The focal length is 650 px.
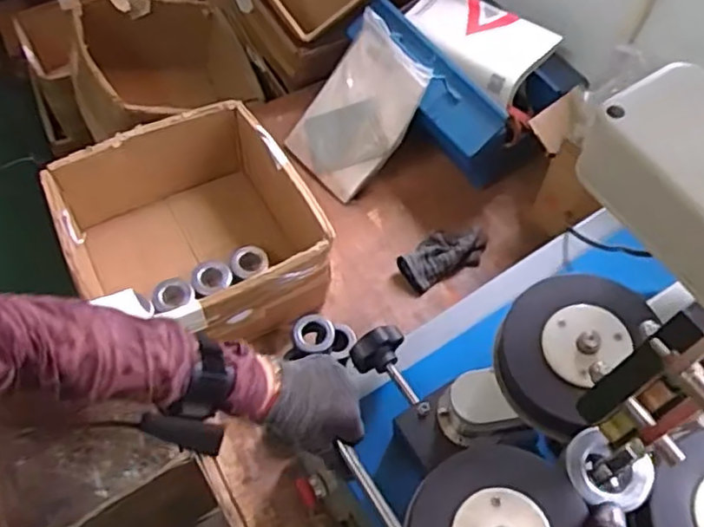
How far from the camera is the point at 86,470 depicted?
1.103 m

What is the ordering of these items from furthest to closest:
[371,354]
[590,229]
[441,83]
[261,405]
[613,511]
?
1. [441,83]
2. [590,229]
3. [371,354]
4. [261,405]
5. [613,511]

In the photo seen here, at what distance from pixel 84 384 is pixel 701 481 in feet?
1.506

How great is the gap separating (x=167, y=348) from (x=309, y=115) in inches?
28.73

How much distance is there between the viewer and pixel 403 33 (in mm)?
1060

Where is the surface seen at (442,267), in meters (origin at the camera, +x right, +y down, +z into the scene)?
(0.146, 0.006, 1.049)

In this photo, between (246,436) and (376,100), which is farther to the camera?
(376,100)

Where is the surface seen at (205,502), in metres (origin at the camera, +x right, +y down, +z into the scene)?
(-0.248, 0.404, 1.096)

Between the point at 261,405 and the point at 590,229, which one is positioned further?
the point at 590,229

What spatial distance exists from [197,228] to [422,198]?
0.392m

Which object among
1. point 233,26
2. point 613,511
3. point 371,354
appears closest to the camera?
point 613,511

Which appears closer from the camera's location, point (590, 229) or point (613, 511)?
point (613, 511)

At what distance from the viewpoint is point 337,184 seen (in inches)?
44.40

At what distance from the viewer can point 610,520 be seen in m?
0.452

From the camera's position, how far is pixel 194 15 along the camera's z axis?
1.373m

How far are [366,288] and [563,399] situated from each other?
56.1cm

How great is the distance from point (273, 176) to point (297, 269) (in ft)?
0.527

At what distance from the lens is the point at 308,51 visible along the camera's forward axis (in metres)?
1.166

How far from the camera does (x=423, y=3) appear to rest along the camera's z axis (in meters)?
1.163

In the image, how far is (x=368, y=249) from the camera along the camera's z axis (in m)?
1.076

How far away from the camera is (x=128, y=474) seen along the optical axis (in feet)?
3.644

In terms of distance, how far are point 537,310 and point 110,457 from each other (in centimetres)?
86.6

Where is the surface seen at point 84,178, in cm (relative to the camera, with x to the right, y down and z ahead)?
(-39.4, -12.5, 95.7)
